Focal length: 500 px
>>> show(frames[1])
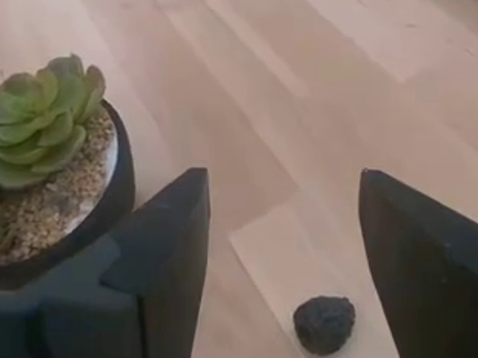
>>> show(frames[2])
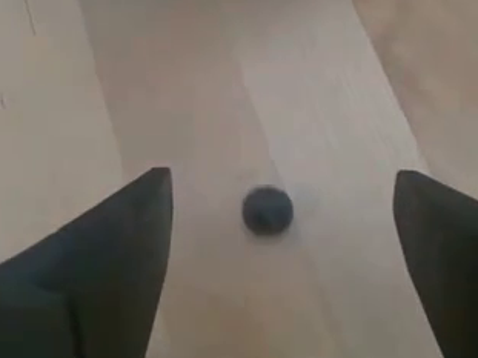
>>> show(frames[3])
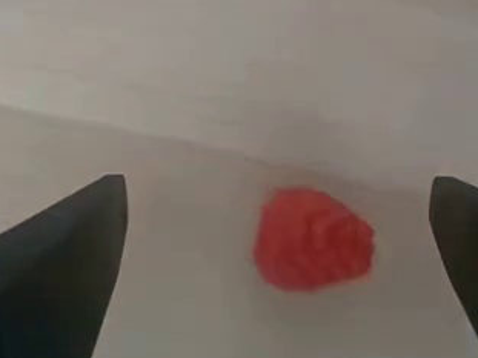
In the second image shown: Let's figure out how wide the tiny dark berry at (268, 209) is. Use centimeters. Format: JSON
{"result_cm": 1.6}
